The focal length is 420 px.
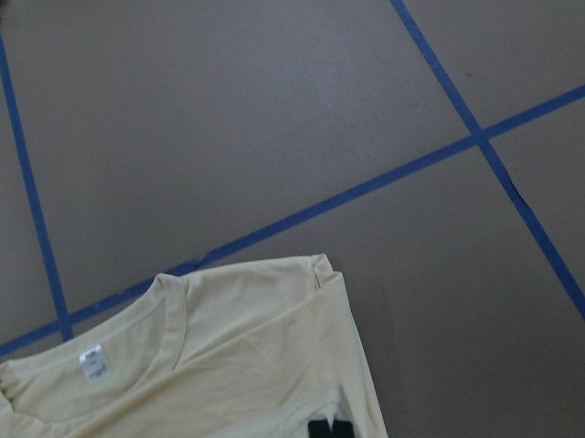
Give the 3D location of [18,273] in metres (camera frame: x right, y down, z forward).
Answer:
(-0.251, 0.051, 0.386)

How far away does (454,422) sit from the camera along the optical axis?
12.06 inches

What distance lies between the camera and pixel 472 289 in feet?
1.082

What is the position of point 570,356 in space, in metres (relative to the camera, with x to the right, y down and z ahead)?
(0.203, 0.102, 0.308)

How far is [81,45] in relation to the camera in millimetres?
450

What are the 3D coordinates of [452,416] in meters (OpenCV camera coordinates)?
(0.116, 0.145, 0.307)

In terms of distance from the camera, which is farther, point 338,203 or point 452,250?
point 338,203

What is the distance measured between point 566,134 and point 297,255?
0.248 meters

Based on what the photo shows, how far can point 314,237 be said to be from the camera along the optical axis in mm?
358

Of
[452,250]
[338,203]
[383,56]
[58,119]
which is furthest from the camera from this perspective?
[58,119]

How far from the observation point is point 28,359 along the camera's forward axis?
355 millimetres

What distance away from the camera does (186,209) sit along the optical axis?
1.251 ft

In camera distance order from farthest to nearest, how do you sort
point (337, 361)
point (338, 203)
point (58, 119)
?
point (58, 119), point (338, 203), point (337, 361)

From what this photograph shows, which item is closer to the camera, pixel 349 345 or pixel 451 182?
pixel 349 345

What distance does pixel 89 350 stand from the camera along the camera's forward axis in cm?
35.1

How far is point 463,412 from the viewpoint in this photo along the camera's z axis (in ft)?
1.008

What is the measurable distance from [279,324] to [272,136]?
169 millimetres

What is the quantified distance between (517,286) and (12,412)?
0.416 metres

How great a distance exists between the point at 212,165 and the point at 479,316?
10.18 inches

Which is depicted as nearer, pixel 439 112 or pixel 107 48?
pixel 439 112

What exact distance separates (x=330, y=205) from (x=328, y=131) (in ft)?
0.231

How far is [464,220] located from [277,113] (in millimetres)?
191

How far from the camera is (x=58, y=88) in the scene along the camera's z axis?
0.438 metres
